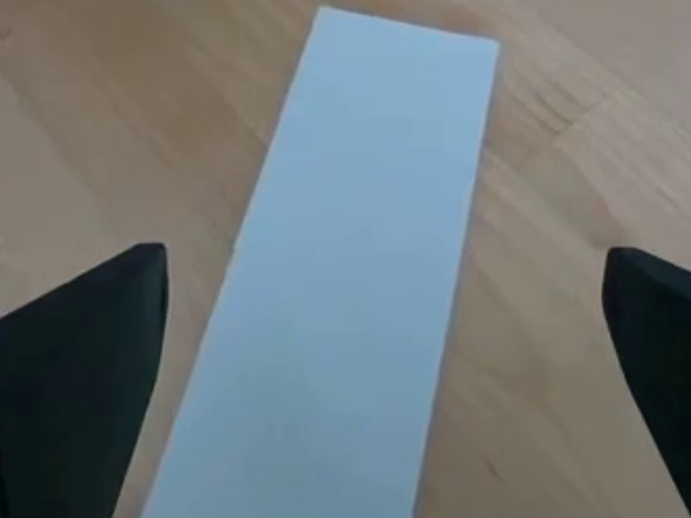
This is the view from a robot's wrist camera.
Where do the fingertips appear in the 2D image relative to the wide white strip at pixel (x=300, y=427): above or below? In the 2D image, the fingertips are above the wide white strip at pixel (x=300, y=427).
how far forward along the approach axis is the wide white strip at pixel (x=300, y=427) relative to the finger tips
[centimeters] Something like 2.1 centimetres.
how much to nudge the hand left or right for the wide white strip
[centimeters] My estimate is 1.3 centimetres left.
